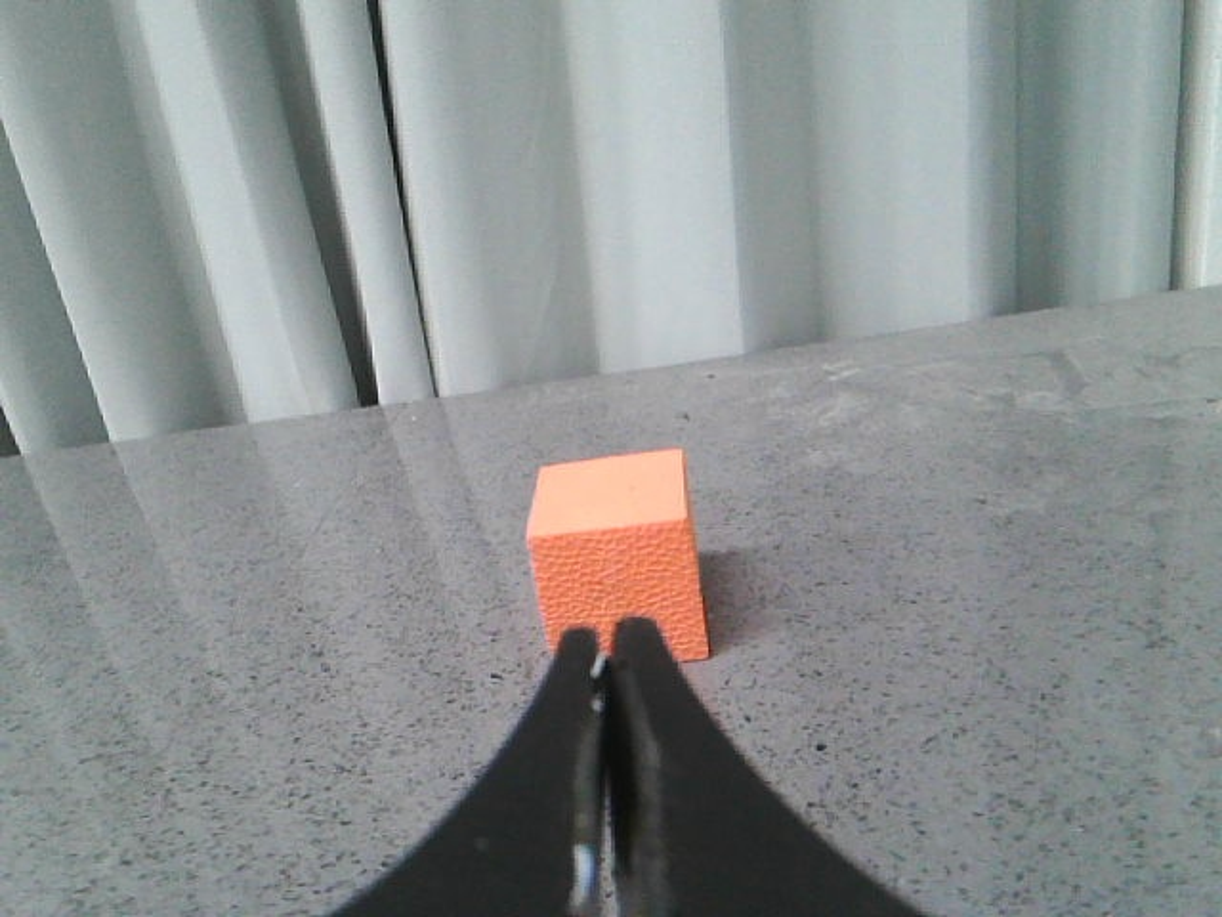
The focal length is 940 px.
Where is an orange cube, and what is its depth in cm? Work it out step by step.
Position in the image: (608, 530)
Edges: (535, 573), (696, 552)
Size in the image = √((696 − 535)² + (573 − 552)²) = 162 px
Actual size ≈ 5.8 cm
Depth = focal length × actual size / size in the image = 940 × 5.8 / 162 = 33.7 cm
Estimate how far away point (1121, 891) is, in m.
0.235
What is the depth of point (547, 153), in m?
0.642
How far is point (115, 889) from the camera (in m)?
0.291
